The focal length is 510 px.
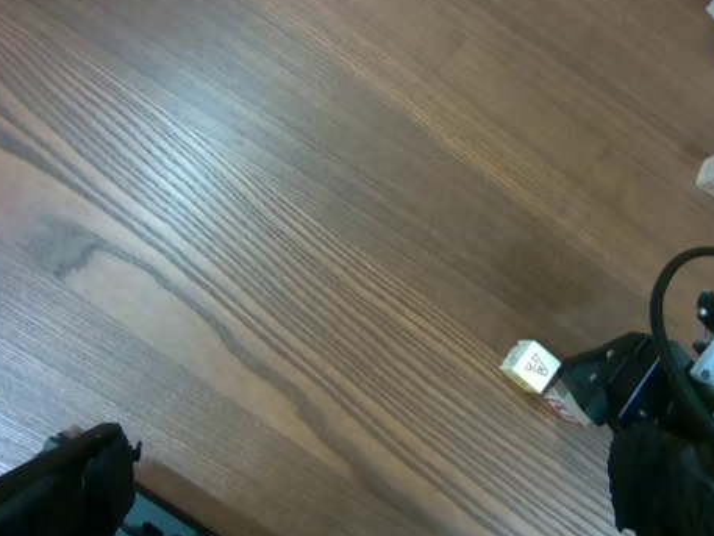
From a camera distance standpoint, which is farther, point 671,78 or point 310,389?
point 671,78

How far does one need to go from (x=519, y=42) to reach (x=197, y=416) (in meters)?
0.42

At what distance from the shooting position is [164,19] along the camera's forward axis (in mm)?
417

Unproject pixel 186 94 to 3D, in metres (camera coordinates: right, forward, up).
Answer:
(-0.136, 0.411, 0.138)

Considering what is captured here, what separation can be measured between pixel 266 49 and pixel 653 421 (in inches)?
15.61

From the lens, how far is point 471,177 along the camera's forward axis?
43.5 centimetres

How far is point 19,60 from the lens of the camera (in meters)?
0.40

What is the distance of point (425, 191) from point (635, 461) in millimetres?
353

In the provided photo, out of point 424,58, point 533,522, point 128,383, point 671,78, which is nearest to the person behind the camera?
point 128,383

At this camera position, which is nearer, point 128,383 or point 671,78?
point 128,383

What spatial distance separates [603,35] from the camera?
478 mm

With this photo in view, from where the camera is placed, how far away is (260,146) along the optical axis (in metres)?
0.41

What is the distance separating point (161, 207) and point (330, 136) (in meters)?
0.14

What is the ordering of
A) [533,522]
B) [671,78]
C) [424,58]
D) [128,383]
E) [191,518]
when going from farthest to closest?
[671,78] > [424,58] > [533,522] > [128,383] > [191,518]

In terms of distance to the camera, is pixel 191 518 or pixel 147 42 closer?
pixel 191 518

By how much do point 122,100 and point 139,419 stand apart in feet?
0.80

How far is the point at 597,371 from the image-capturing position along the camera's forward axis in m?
0.34

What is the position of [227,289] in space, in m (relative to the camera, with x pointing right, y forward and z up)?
(-0.099, 0.393, -0.017)

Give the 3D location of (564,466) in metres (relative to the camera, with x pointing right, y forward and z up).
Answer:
(0.172, 0.410, -0.164)

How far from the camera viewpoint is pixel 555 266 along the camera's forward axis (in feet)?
1.43

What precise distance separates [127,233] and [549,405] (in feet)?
1.19

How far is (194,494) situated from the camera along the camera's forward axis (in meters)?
0.37

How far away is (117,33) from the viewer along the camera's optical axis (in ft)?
1.34
